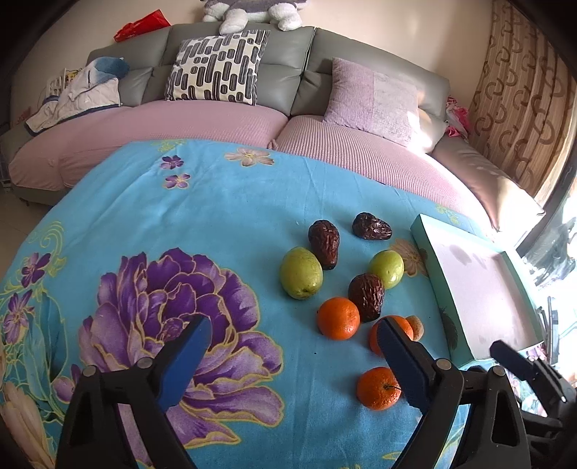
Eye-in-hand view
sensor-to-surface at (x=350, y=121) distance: 66.3 cm
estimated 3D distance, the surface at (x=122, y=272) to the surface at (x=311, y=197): 25.7 cm
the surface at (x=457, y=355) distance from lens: 16.5 cm
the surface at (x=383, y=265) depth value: 20.8 cm
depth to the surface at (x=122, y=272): 16.2 cm
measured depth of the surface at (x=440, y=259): 28.1 cm
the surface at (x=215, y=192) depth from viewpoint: 27.1 cm
